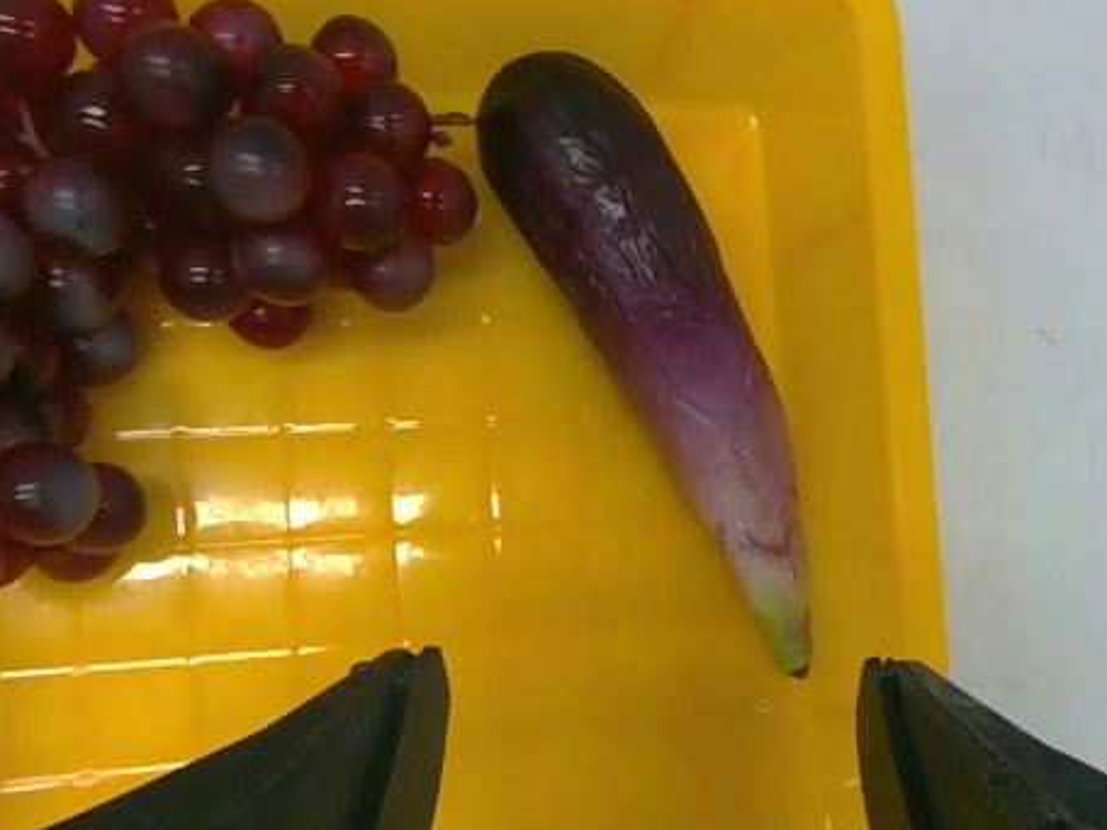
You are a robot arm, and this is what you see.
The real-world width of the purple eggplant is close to 1.4 in.
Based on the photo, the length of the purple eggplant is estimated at 5.4 in.
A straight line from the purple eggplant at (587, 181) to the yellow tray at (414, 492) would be 3.6 in long.
